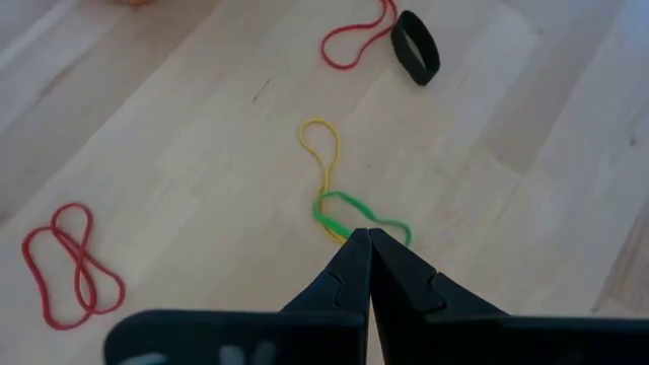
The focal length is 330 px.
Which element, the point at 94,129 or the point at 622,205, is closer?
the point at 94,129

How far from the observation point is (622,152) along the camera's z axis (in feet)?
0.898

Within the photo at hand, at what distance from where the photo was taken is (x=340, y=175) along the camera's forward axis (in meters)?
0.246

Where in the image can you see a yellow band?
[319, 150]

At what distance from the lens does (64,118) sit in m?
0.234

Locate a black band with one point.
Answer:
(416,46)

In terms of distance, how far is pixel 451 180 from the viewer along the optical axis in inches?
9.99

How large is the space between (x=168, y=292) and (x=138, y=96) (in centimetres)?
14.4

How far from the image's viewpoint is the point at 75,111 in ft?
0.775

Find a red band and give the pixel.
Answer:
(354, 41)

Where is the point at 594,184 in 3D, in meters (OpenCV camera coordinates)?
(0.219, -0.002, 0.266)

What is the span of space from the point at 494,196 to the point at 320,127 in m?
0.145

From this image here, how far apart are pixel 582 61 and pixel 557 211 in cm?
14.2

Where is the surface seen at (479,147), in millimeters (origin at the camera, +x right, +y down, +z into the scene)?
(121, -31, 262)

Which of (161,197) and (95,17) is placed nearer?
(161,197)

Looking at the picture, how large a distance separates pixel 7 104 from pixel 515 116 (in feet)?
1.268

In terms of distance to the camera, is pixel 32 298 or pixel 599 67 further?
pixel 599 67

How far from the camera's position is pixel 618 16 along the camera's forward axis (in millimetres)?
301

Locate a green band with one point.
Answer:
(360, 206)

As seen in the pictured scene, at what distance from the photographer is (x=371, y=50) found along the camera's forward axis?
269 mm

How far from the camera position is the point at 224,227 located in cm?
23.0
